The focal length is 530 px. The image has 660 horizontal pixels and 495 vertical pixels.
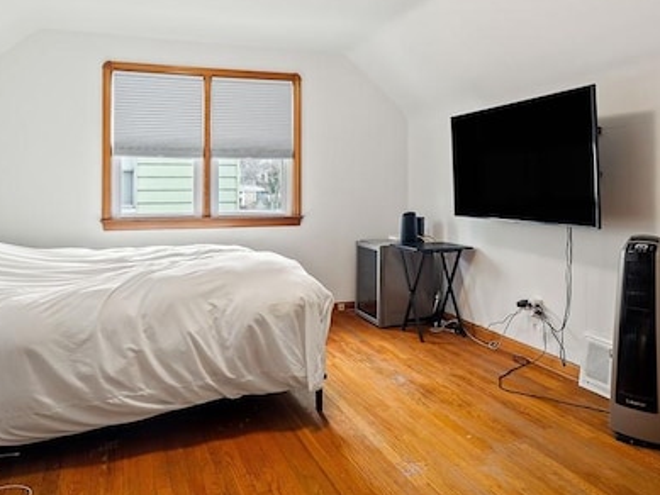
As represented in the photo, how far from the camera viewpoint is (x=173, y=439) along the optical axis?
8.32ft

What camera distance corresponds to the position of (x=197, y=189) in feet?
14.7

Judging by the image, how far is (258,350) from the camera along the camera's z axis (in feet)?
8.45

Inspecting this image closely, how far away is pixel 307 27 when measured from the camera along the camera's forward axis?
396 cm

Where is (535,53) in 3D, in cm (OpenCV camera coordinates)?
(128, -123, 333)

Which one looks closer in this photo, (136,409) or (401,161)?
(136,409)

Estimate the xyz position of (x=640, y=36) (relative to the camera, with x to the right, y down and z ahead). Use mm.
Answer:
(1594, -1102, 2779)

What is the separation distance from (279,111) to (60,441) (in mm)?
3170

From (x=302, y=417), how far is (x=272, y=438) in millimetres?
258

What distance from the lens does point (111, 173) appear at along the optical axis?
4.16 m

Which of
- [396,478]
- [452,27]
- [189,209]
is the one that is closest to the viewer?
[396,478]

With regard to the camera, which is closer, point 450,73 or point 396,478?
point 396,478

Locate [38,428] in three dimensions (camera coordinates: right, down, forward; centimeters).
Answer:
(-121, 74, 219)

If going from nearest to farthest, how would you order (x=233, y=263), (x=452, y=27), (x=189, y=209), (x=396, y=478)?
1. (x=396, y=478)
2. (x=233, y=263)
3. (x=452, y=27)
4. (x=189, y=209)

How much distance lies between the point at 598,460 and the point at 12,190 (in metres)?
4.07

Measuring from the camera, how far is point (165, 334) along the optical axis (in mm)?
2378

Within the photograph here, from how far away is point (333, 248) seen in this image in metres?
4.93

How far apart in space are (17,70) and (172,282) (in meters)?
2.61

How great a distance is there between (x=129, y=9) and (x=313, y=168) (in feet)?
6.75

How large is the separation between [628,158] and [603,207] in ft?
1.07

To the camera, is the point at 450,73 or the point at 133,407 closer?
the point at 133,407

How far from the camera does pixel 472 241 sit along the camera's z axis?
4.46m

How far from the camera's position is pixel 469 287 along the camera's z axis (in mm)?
4542
